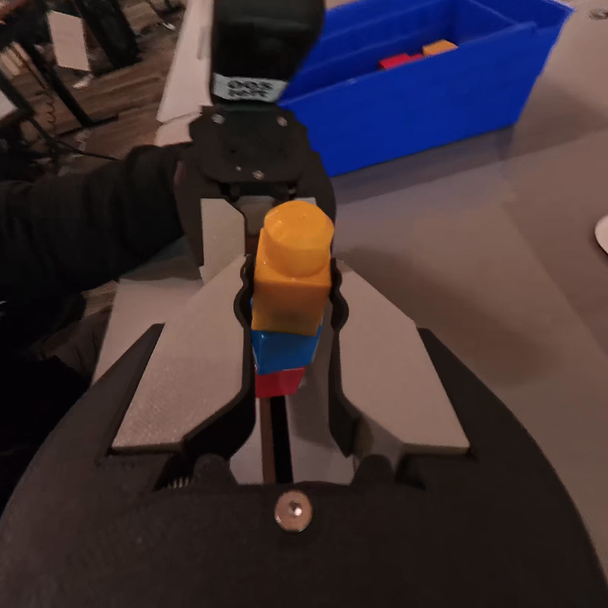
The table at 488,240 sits 11 inches from the camera.
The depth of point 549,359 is 9 inches.
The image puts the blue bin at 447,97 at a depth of 12 inches.
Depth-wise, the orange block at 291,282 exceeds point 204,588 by 3 inches.
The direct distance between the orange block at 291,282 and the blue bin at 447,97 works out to 12 inches.
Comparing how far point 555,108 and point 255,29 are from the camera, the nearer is point 255,29.
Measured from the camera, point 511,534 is 2 inches away.
